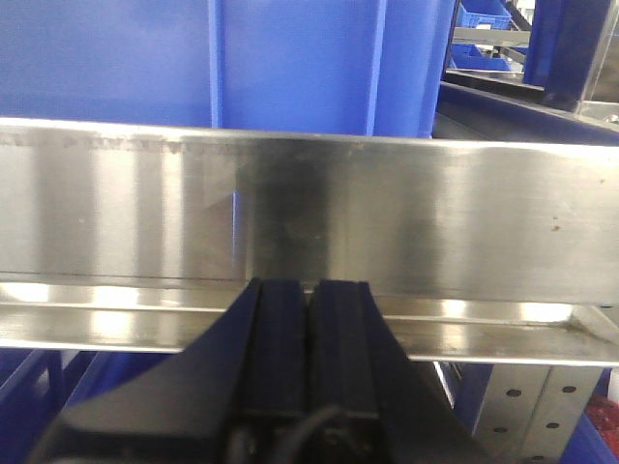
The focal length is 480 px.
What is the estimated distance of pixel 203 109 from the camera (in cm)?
21.7

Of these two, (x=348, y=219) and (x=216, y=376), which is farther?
(x=348, y=219)

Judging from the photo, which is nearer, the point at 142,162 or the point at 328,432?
the point at 328,432

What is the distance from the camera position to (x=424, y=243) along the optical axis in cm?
20.0

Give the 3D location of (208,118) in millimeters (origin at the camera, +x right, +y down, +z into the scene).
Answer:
(-41, -42, 217)

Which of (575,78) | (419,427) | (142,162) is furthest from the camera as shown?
(575,78)

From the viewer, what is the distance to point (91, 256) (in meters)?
0.204

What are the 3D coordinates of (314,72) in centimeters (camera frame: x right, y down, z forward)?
(0.7, -6.1, 21.1)

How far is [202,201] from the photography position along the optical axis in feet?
0.627

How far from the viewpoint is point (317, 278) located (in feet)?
0.669

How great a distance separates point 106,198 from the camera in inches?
7.52

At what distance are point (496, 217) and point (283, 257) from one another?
0.087 m

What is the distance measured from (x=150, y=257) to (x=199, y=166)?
0.047 meters

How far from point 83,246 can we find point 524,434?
43.5 centimetres

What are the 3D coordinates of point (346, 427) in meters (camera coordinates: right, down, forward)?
(0.007, 0.031, 0.069)

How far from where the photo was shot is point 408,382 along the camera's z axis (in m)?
0.079

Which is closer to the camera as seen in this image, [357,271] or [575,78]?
[357,271]

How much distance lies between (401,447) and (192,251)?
0.153 meters

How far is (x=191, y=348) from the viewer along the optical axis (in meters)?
0.085

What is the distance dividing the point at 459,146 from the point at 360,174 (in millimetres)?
39

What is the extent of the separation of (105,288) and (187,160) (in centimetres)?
7.0

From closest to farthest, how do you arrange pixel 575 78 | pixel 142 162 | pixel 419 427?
pixel 419 427 < pixel 142 162 < pixel 575 78

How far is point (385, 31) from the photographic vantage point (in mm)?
203
